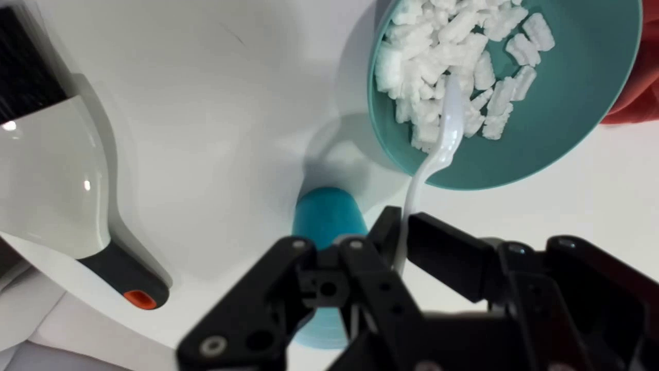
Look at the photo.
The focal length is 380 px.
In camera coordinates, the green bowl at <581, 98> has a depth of 28 centimeters.
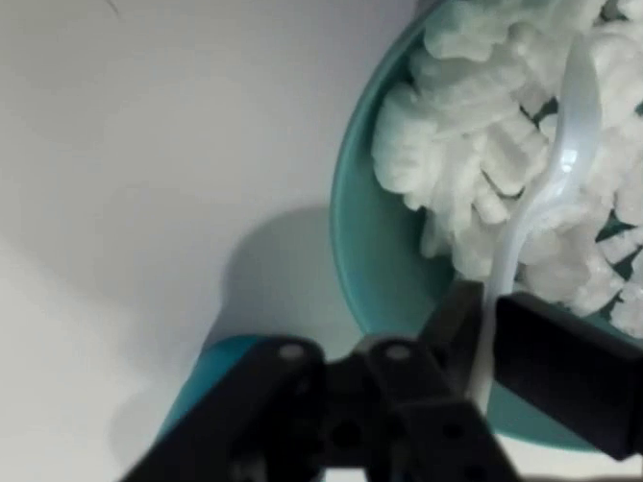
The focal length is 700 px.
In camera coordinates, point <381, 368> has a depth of 12 centimeters.
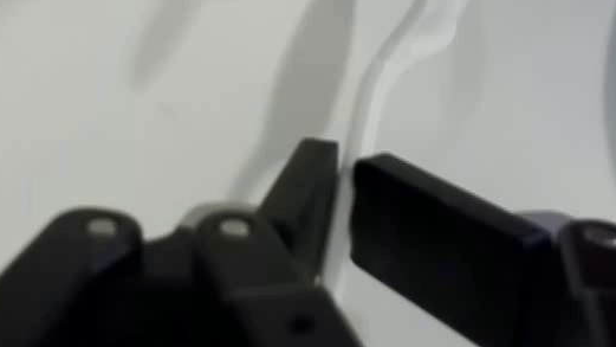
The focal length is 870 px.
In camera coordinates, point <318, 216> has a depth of 15 centimeters.
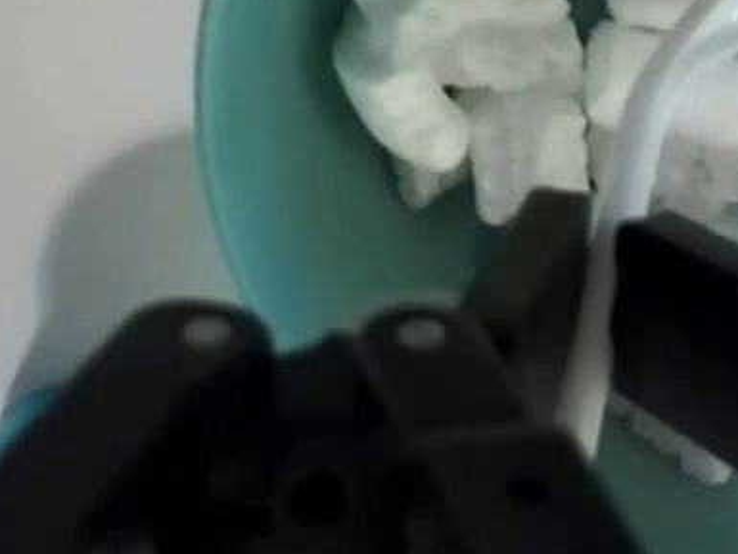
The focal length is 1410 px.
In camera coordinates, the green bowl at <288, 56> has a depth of 21 centimeters.
